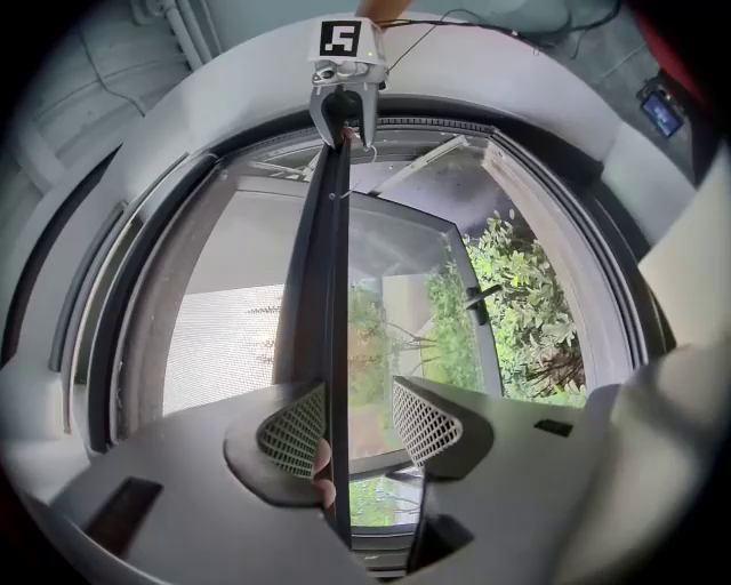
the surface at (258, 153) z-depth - 33cm
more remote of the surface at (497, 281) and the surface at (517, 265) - The surface at (497, 281)
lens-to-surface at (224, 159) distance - 32cm
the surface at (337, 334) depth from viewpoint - 12cm
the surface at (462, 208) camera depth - 61cm
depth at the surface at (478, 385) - 41cm
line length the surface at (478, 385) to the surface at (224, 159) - 94cm
